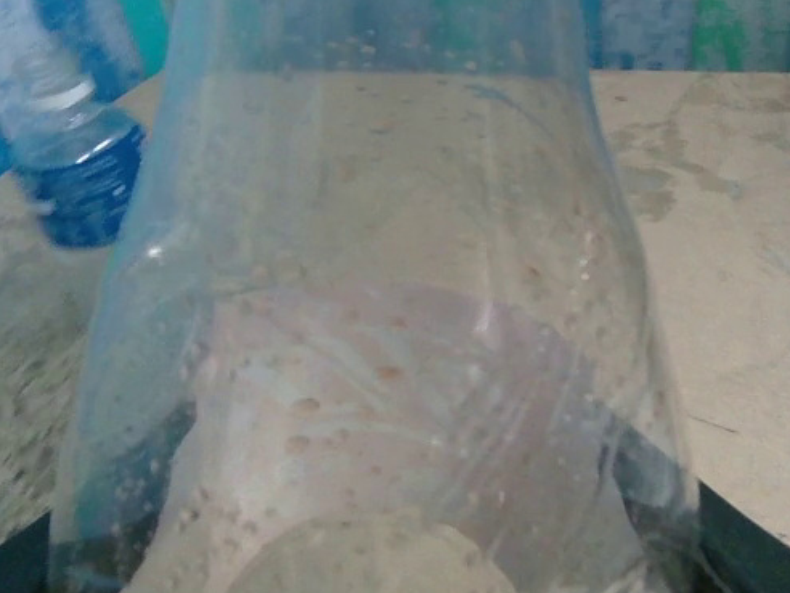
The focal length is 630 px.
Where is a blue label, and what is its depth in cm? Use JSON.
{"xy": [79, 200], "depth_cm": 28.9}
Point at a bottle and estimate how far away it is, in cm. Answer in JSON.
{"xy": [79, 147], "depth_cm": 28.6}
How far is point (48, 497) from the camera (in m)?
0.275
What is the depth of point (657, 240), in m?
0.360
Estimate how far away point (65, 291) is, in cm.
40.1
